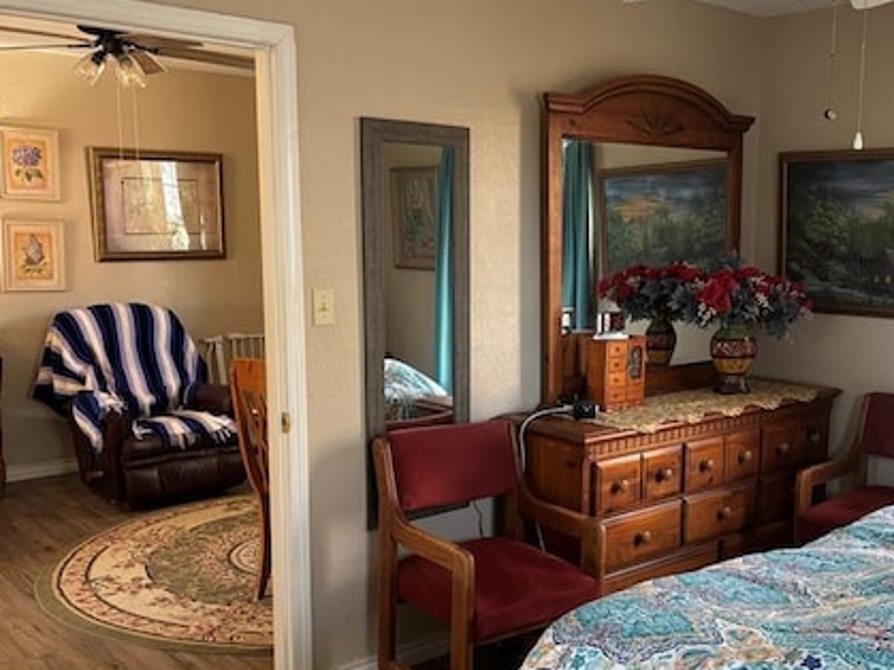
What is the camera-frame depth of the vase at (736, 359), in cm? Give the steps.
Edge pixels: (733, 324), (733, 393)
Actual span parallel to the image plane ≈ 29.2 cm
Apparent span = 393 - 324 = 69 px
Focal length ≈ 1000 px
Depth = focal length × actual span / apparent span = 1000 × 29.2 / 69 = 423.2 cm
